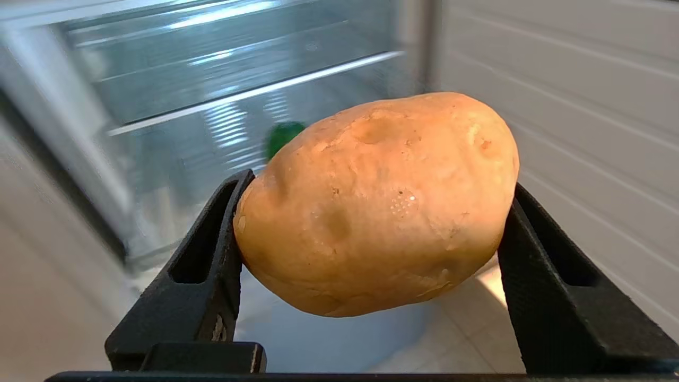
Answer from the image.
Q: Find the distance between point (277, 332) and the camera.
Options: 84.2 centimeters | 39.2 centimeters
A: 84.2 centimeters
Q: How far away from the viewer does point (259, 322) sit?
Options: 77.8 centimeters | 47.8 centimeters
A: 77.8 centimeters
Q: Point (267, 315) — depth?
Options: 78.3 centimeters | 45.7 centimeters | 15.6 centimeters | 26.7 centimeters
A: 78.3 centimeters
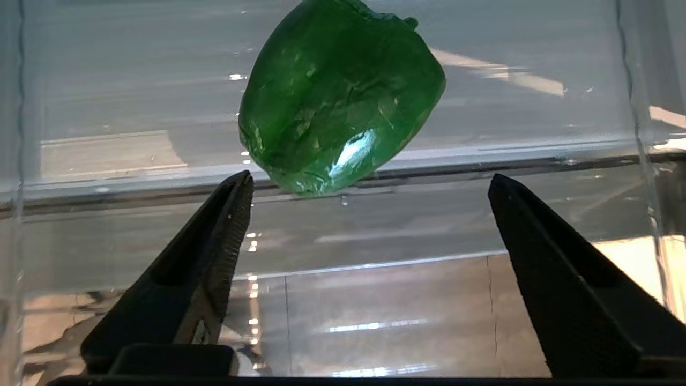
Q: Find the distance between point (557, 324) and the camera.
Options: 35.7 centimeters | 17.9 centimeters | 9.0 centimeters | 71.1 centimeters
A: 9.0 centimeters
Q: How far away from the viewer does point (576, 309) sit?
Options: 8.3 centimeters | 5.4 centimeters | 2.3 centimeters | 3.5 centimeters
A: 8.3 centimeters
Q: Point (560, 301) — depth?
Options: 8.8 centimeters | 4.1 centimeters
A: 8.8 centimeters
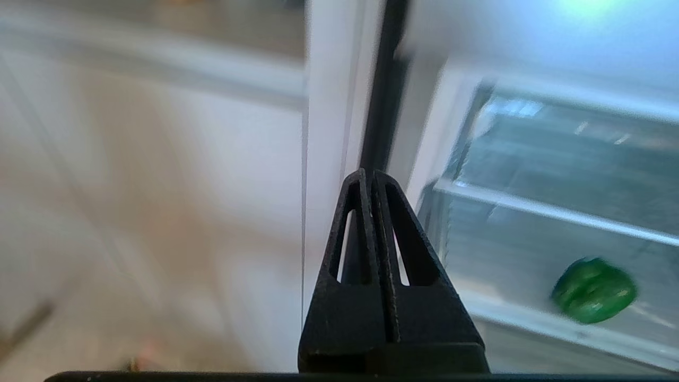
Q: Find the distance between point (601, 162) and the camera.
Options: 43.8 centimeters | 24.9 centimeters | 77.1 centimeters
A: 43.8 centimeters
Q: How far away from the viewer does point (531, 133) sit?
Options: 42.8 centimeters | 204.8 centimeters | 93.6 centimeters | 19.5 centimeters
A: 42.8 centimeters
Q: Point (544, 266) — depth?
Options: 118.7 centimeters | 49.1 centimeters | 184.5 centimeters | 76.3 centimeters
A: 49.1 centimeters
